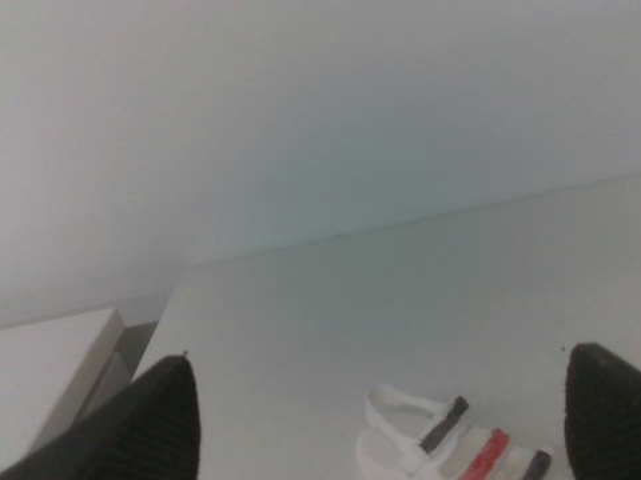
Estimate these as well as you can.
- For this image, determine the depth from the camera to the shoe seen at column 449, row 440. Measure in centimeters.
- roughly 33.0 cm
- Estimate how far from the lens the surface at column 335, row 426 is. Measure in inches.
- roughly 15.2 in
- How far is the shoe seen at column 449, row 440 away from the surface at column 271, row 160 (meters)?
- roughly 0.366 m
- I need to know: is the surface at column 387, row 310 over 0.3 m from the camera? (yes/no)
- yes
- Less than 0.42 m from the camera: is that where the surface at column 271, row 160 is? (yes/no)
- no
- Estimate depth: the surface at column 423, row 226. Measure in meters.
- roughly 0.630 m
